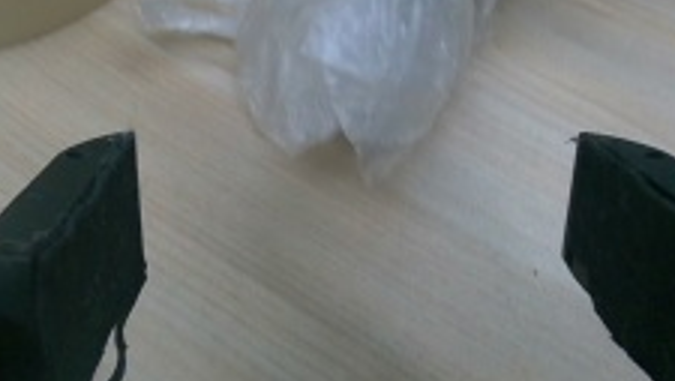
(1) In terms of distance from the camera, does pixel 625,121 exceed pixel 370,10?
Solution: yes
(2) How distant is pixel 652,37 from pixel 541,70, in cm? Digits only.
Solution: 3.4
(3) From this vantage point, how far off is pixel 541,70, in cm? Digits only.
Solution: 17.2
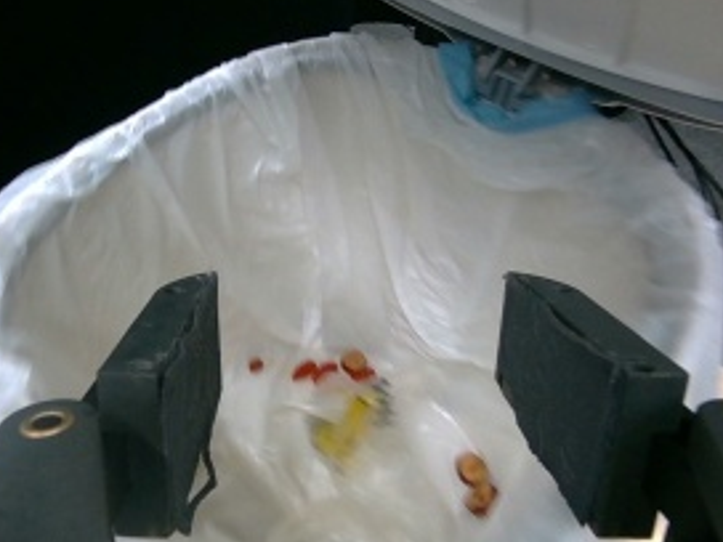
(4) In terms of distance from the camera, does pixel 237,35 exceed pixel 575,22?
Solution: yes
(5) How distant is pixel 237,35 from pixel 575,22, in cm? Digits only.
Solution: 108.8
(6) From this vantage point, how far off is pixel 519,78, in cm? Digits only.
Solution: 20.9
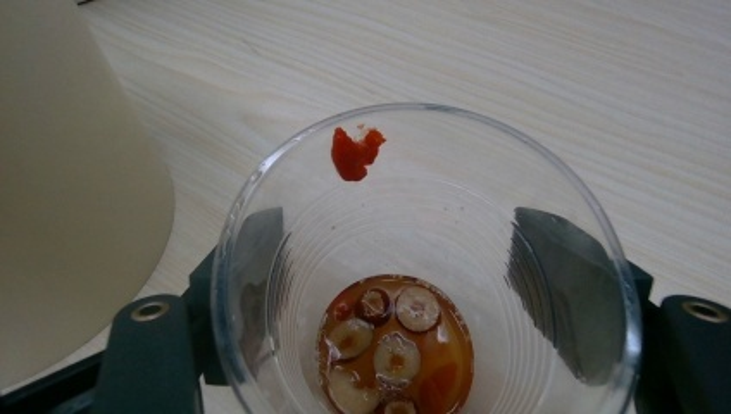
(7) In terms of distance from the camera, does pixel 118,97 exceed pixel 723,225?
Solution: no
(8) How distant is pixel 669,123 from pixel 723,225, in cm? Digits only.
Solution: 7.1
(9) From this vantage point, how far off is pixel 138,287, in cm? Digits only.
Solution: 15.6
